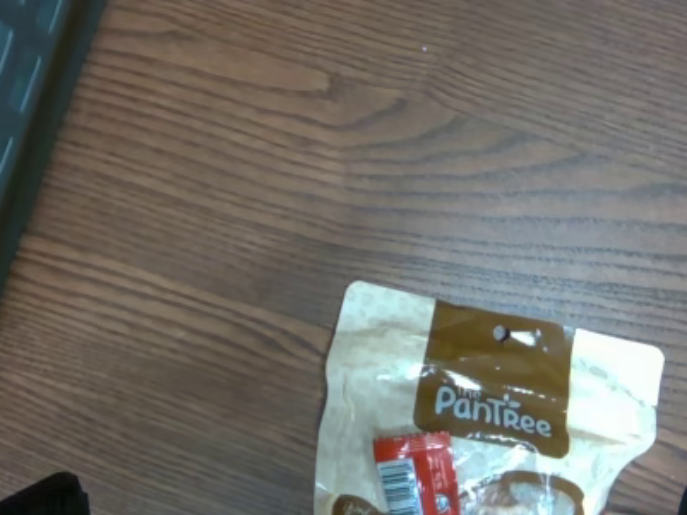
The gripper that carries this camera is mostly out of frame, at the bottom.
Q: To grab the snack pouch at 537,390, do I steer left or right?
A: right
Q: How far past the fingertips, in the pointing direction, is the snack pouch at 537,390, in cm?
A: 14
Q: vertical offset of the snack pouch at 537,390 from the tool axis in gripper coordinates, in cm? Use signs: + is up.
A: -7
